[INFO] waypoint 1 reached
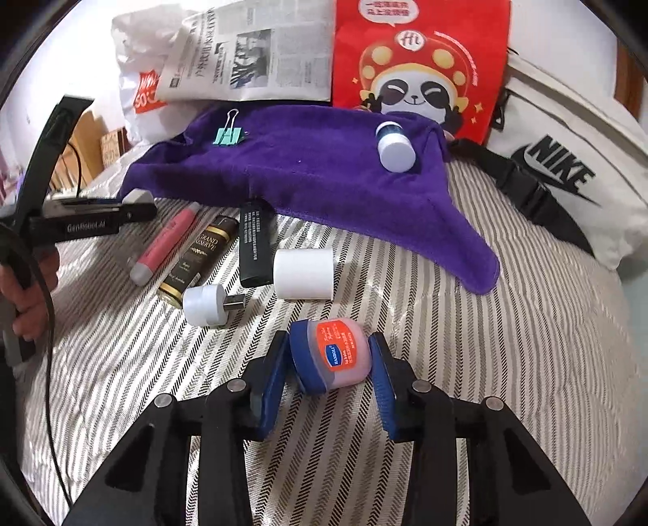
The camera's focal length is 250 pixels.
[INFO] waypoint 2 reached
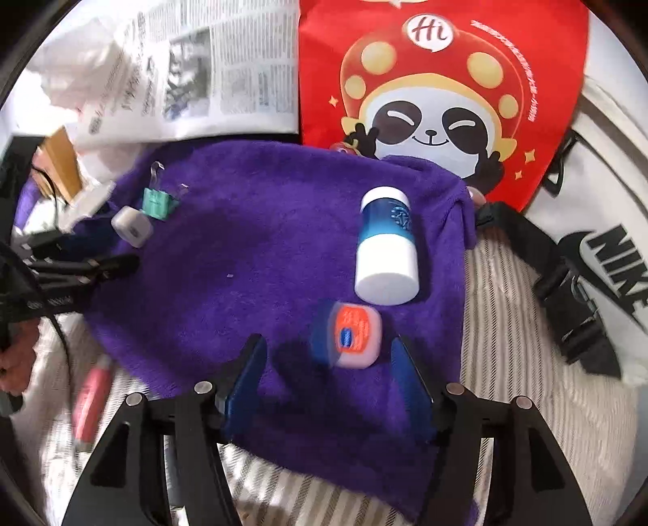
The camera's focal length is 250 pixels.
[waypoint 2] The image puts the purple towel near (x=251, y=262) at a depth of 16.7 centimetres.
